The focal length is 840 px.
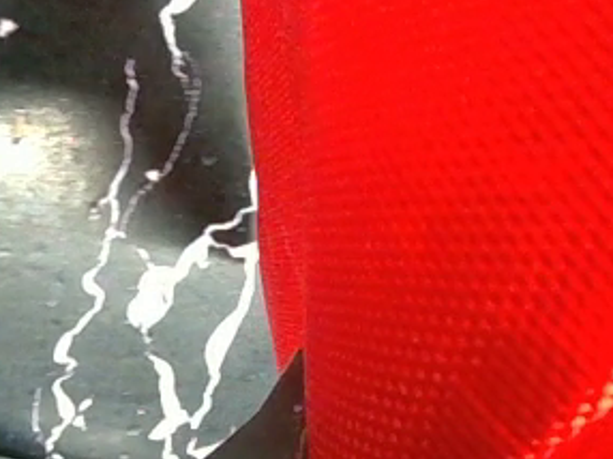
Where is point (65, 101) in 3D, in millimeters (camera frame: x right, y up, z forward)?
(-61, 32, 218)

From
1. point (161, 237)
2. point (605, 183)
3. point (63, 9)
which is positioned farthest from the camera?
point (161, 237)

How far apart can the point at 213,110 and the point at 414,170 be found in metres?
0.17

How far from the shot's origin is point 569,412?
60mm

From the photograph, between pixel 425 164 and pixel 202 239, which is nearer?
pixel 425 164

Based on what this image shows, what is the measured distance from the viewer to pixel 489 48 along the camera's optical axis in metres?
0.06

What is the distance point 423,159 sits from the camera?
2.64 inches

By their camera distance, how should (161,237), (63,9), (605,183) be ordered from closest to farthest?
(605,183) < (63,9) < (161,237)

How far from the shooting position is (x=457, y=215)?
6.5 centimetres

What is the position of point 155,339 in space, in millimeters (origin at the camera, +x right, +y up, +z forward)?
(-46, -34, 256)

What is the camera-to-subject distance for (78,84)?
0.22 metres

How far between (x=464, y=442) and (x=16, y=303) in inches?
7.59

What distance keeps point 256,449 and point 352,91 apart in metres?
0.04

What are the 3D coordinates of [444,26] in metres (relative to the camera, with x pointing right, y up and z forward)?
(0.011, 0.016, 0.066)

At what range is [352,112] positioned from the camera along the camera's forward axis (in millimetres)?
73

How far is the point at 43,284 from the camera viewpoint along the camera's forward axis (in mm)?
235

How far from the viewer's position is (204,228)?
24.7 cm

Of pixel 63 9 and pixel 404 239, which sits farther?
pixel 63 9

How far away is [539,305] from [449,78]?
0.02 m

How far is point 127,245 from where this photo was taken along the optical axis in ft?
0.79

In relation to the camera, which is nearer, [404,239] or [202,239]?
[404,239]

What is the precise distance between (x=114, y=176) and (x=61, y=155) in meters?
0.01
